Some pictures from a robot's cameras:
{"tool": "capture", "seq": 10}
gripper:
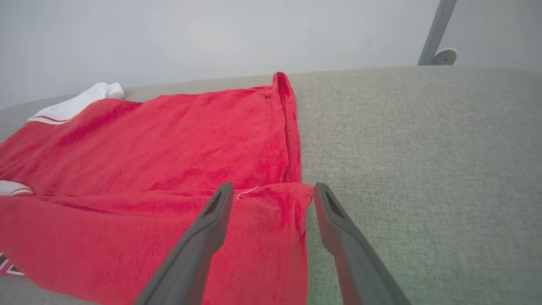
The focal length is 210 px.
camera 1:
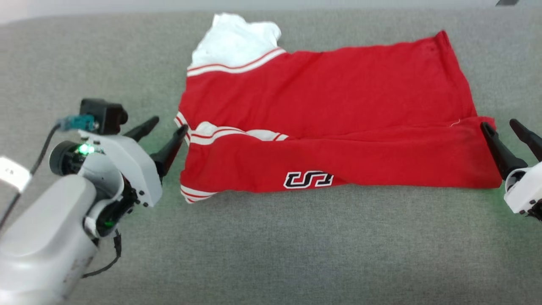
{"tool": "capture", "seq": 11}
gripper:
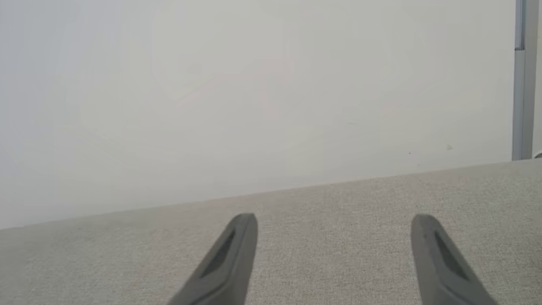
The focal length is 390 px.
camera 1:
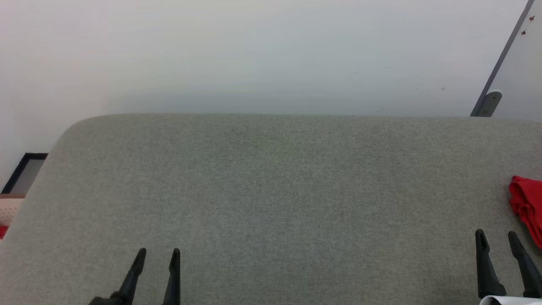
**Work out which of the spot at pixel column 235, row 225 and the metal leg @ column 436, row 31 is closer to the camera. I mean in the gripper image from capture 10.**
the spot at pixel column 235, row 225

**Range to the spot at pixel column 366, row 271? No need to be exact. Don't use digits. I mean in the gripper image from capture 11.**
thirty centimetres

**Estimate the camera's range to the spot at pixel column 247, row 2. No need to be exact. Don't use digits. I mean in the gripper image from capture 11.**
fifty-nine centimetres

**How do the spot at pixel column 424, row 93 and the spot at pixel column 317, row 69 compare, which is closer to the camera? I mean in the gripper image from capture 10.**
the spot at pixel column 424, row 93

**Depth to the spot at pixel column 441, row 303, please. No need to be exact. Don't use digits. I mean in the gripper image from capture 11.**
eight centimetres

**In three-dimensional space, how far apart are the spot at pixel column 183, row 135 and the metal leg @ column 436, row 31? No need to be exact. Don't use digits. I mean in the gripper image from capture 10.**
forty-eight centimetres

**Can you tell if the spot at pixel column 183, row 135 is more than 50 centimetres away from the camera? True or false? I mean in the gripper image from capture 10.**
false

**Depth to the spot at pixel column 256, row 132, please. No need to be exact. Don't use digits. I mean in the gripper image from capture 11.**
sixty-seven centimetres

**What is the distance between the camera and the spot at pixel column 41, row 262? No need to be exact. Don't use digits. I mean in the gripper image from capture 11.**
forty-six centimetres

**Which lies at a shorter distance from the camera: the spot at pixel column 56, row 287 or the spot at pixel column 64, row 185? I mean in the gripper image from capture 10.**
the spot at pixel column 56, row 287

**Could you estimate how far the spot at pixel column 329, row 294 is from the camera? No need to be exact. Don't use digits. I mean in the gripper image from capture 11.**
twenty-nine centimetres

